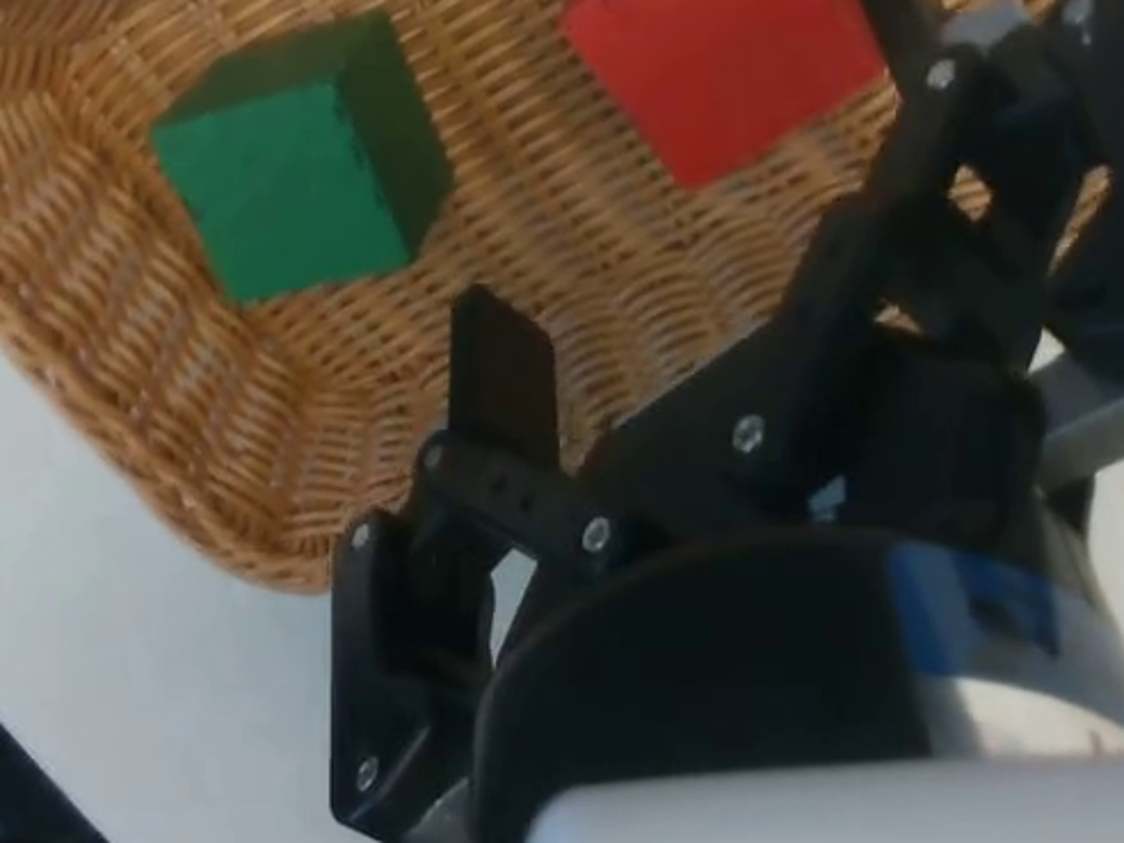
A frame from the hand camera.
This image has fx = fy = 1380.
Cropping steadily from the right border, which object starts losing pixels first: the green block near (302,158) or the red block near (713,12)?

the red block

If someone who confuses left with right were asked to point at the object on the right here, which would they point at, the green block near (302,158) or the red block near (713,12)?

the green block

